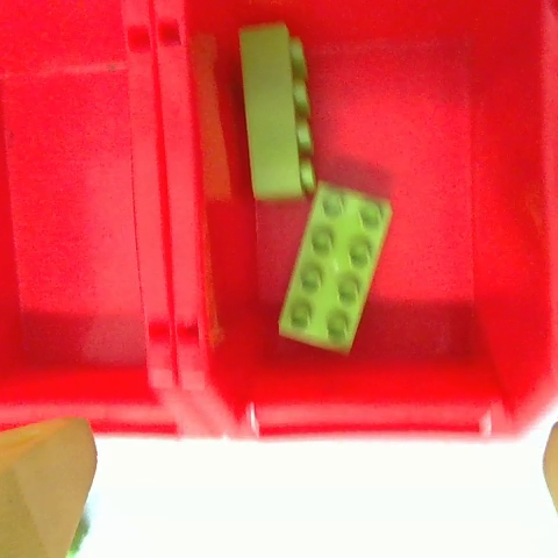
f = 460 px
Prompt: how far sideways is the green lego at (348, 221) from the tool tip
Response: Right 0.5 in

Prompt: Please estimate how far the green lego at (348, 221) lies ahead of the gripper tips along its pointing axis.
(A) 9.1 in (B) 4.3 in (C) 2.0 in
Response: (B)

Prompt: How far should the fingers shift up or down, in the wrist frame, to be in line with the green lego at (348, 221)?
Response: Up 0.4 in

